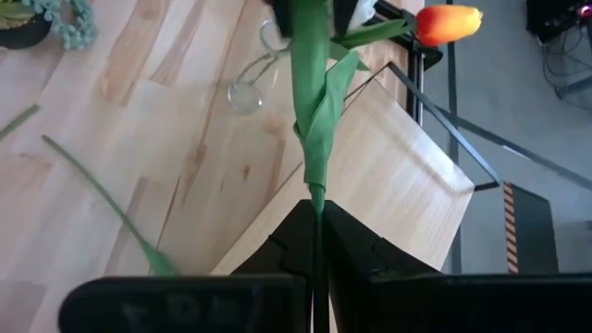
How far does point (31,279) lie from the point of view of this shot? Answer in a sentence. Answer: The depth is 12.1 in.
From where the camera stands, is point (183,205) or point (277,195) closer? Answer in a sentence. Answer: Point (277,195) is nearer.
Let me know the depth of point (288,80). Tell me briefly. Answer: Looks like 19.6 in.
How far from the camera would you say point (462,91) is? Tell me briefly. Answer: Looks like 85.3 in.
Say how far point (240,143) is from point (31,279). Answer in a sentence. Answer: It's about 10.8 in.
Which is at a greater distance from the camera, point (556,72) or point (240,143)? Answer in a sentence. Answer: Point (556,72) is more distant.
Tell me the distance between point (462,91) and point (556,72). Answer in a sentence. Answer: It comes to 55.4 in.
